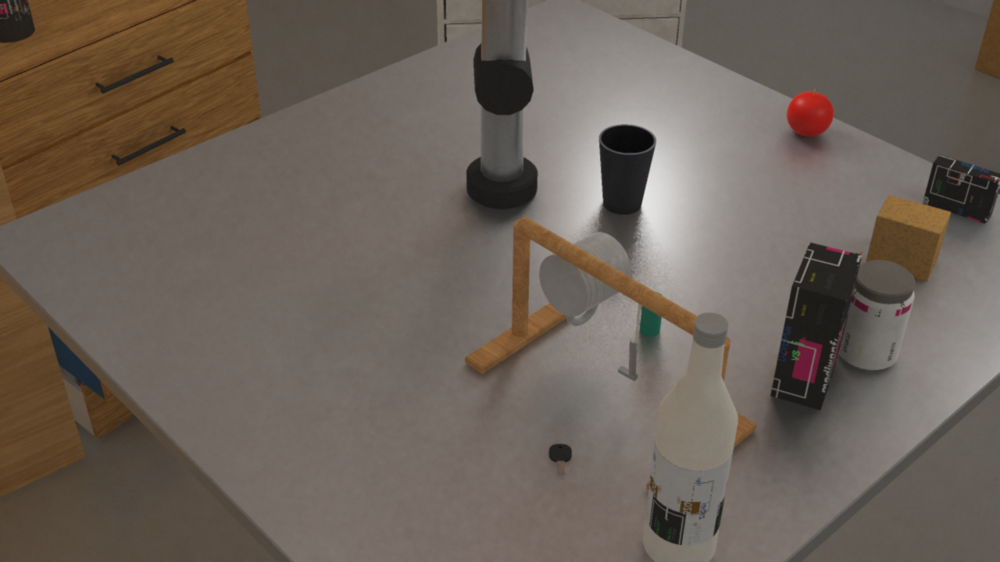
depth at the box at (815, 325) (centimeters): 139
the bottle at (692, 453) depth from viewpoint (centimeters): 116
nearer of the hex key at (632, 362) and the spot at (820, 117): hex key at (632, 362)
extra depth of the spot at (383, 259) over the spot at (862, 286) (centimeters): 23
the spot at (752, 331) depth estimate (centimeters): 157
